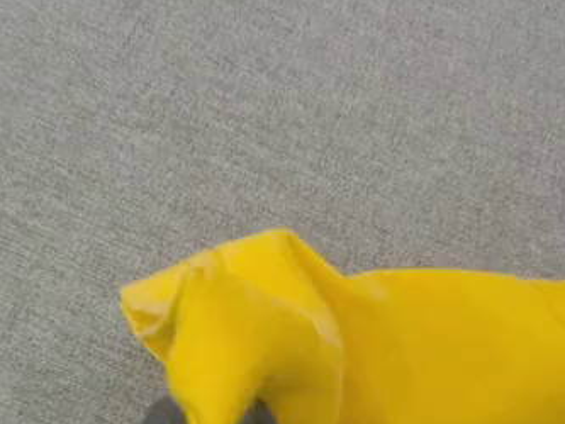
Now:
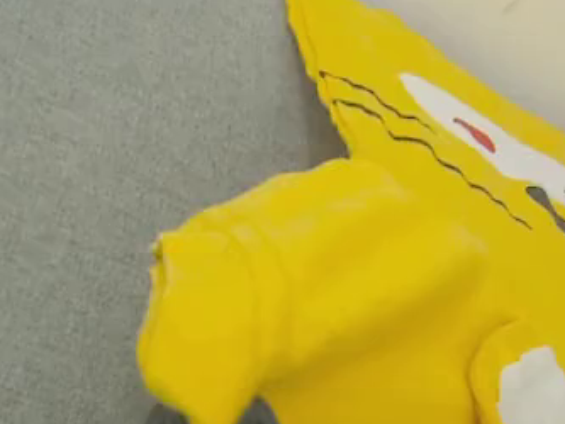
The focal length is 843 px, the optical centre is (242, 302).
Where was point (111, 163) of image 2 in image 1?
[498, 63]
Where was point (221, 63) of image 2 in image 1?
out of view
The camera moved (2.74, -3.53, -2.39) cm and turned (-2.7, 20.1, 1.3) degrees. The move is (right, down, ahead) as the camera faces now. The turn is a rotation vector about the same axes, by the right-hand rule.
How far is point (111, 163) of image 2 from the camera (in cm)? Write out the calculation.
In image 1: (498, 63)
Lens distortion: small
With the camera's turn undone = (498, 63) rotated by (2.7, -20.1, -1.3) degrees = (190, 28)
Shift in y = 28 - 163 = -135 px
Pixels from centre = 28 - 302 = -274 px
Depth = (focal length · move down - pixels from centre · move ahead) / shift = (843 · (-3.53) - (-274) · (-2.39)) / (-135) = (-2975.79 - 654.86) / (-135) = -3630.65 / (-135) = 26.9 cm
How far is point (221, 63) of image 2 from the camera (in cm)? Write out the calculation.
In image 1: out of view, so can't triangulate
Estimated depth ≈ 32.5 cm
